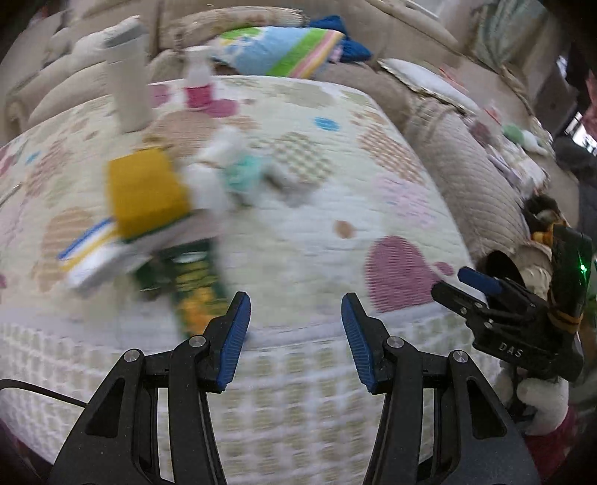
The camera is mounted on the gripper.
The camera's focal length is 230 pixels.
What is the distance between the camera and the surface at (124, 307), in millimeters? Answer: 155
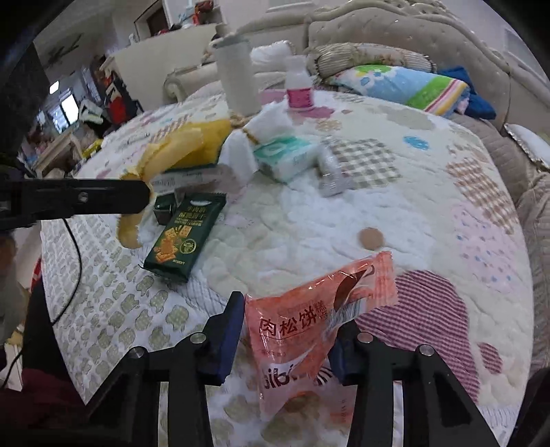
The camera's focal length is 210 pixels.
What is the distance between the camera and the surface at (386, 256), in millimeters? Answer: 96
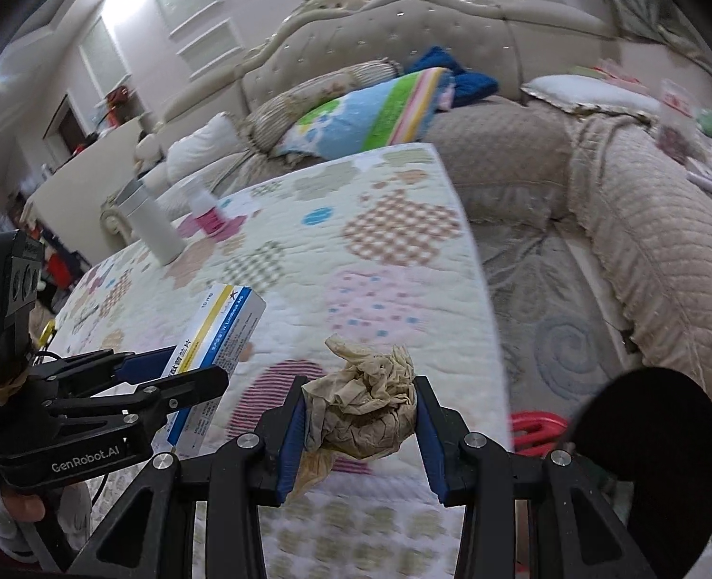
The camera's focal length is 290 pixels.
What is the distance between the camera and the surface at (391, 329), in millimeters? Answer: 225
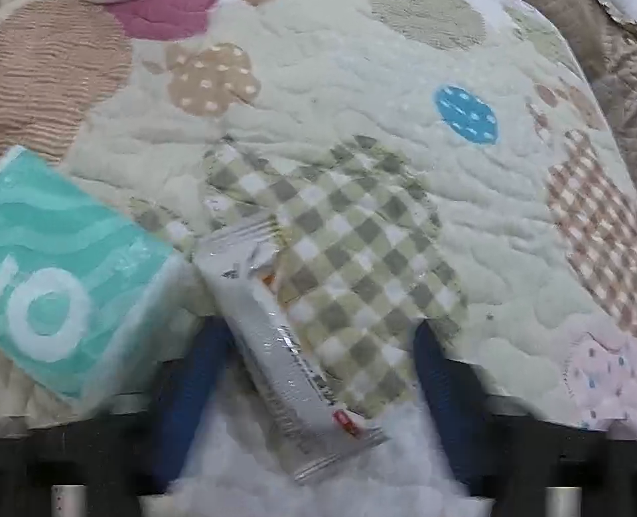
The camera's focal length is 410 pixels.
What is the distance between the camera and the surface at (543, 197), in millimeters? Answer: 196
